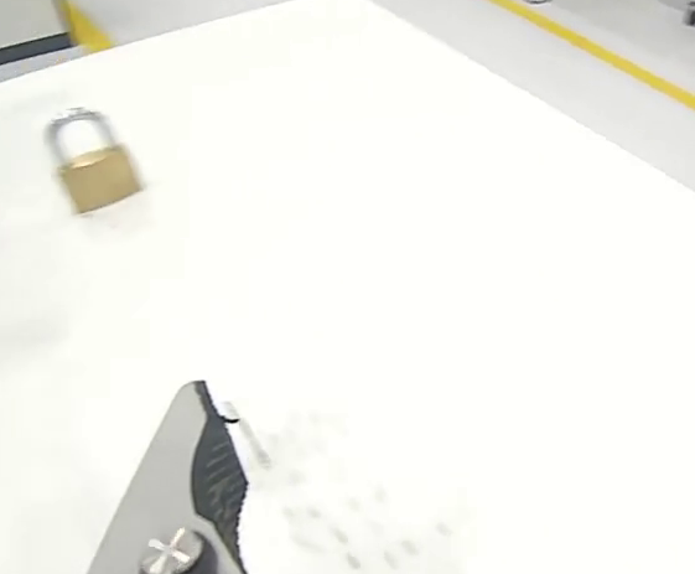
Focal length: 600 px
Q: How far from point (117, 399) is the small brass padlock located at (98, 163)? No need to be exact.
A: about 17 cm
Q: If I'm looking through this camera, how far away is the small brass padlock located at (98, 163)? No need to be exact.
A: about 42 cm
Q: Give me the depth of point (283, 357). No need to be exact.
A: about 34 cm
Q: What's the depth of point (296, 419) in this frame? No need to be exact.
A: about 31 cm
Q: From where this photo was taken, how far away is point (117, 399)? No need to be exact.
A: about 33 cm
